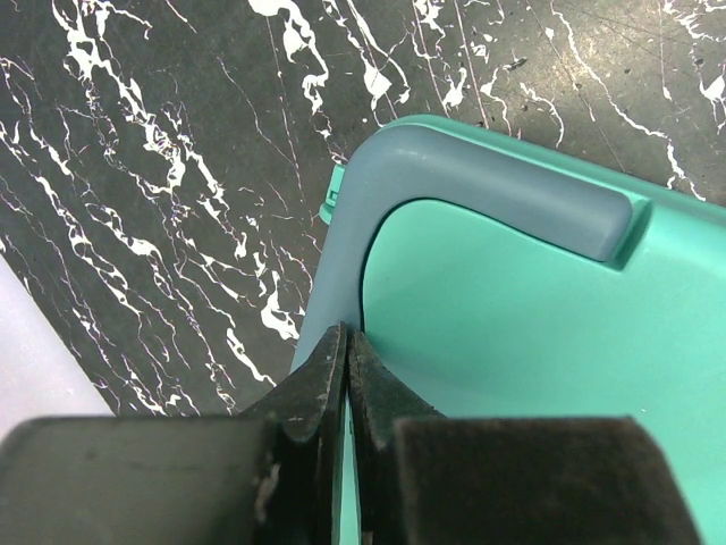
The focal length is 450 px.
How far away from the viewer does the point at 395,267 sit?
0.448 ft

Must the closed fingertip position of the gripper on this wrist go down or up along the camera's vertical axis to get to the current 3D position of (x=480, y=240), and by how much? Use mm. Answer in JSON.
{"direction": "up", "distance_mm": 29}

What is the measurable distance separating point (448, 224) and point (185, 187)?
0.275 metres

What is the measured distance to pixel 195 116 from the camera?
12.71 inches

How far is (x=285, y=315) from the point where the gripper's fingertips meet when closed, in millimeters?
206

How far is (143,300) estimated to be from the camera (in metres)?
0.403

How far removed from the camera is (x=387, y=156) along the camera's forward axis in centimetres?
12.9

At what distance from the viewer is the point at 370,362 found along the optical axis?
10.6 cm

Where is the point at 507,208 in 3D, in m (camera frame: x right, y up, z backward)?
(0.041, 0.018, -0.121)

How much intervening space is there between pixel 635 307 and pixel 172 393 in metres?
0.413

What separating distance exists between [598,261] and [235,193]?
0.269 m

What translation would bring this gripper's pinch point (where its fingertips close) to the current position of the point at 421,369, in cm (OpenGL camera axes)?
(2.3, -1.1, 0.5)

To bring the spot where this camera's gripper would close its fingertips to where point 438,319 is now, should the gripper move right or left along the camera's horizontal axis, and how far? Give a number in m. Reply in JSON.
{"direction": "right", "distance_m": 0.027}

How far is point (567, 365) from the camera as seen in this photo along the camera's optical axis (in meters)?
0.128

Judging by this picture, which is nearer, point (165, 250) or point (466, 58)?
point (466, 58)

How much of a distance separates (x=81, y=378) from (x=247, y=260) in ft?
0.901

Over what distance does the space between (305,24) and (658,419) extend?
0.896 ft

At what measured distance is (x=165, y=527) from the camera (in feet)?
0.095

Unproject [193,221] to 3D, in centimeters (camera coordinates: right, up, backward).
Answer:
(-12.9, 4.3, -35.3)

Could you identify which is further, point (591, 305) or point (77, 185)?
point (77, 185)

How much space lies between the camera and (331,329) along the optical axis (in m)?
0.137

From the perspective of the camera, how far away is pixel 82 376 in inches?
18.57

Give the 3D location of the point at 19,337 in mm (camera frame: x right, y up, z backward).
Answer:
(-348, -64, -456)

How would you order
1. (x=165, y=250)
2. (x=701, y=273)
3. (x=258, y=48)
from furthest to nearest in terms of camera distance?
(x=165, y=250) > (x=258, y=48) > (x=701, y=273)

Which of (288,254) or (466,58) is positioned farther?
(288,254)

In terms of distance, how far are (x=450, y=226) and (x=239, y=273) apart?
0.254m

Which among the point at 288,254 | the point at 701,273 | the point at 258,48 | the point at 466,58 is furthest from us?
the point at 288,254
